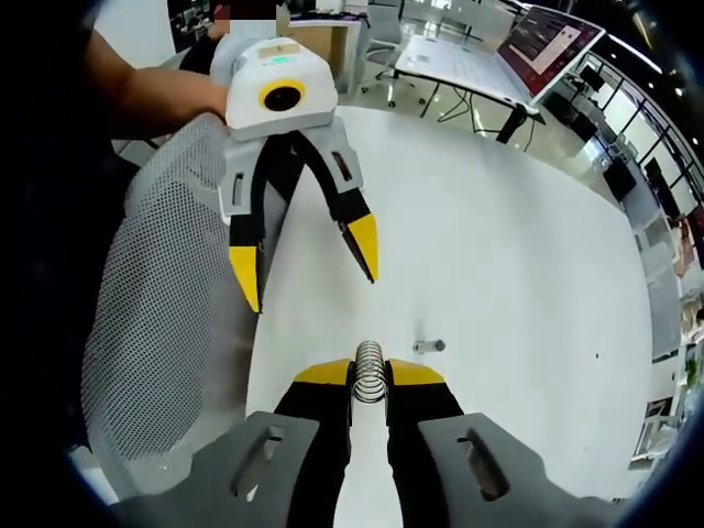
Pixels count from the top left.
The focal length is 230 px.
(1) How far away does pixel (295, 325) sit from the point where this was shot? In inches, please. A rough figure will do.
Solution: 10 in
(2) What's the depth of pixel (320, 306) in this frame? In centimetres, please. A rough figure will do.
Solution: 25 cm
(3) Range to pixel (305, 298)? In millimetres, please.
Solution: 257 mm
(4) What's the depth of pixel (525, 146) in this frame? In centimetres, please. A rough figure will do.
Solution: 182 cm
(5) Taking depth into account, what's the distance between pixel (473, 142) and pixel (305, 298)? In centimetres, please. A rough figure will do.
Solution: 46 cm
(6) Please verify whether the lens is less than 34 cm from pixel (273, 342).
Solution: yes
